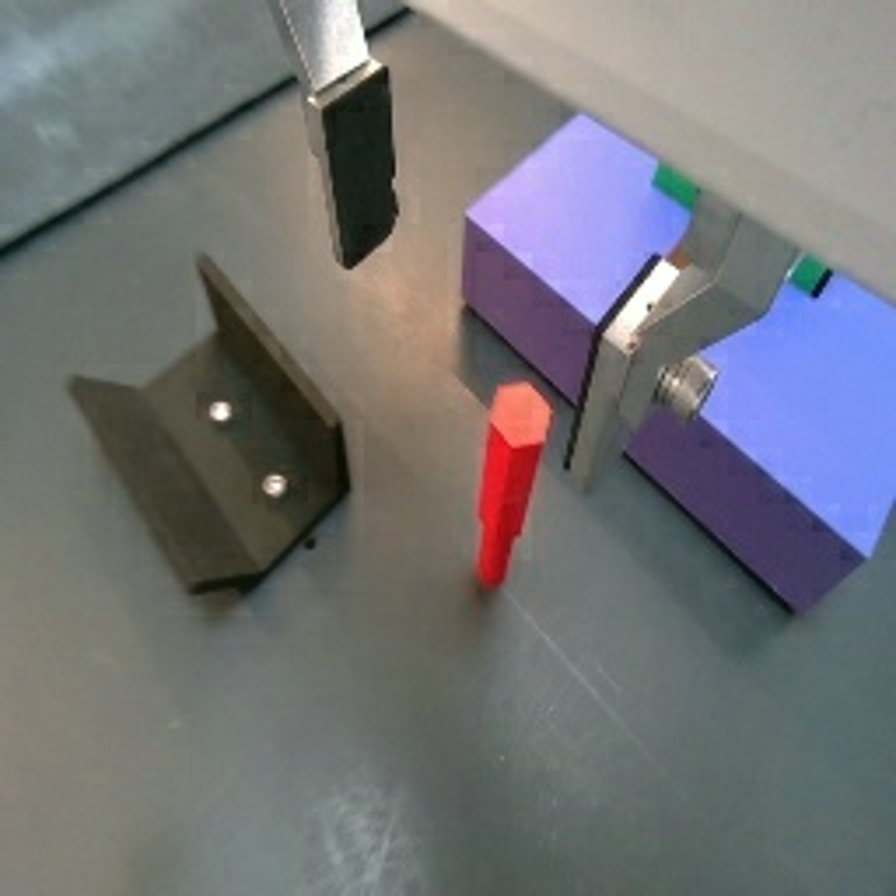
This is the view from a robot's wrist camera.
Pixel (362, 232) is 14 centimetres above the tabletop.
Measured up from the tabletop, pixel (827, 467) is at 5 centimetres.
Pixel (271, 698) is 0 centimetres above the tabletop.
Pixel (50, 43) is 6 centimetres above the tabletop.
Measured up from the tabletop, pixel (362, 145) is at 16 centimetres.
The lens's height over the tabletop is 25 centimetres.
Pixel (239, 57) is 2 centimetres above the tabletop.
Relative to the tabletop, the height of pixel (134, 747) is 0 centimetres.
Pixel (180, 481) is 2 centimetres above the tabletop.
